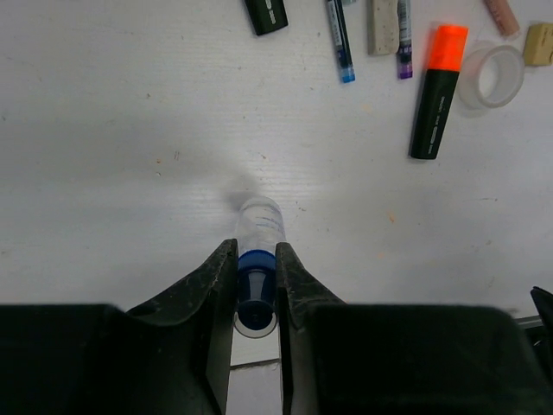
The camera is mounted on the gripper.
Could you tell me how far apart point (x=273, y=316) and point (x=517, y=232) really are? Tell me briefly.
Best guess: 366 millimeters.

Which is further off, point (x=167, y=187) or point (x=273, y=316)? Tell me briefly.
point (x=167, y=187)

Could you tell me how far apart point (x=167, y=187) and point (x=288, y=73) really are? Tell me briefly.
Approximately 126 millimeters.

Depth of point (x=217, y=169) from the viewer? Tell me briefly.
265 millimeters from the camera.

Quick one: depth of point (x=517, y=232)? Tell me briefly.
Roughly 365 millimeters from the viewpoint.

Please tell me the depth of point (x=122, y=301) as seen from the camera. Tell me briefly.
The depth is 280 millimeters.

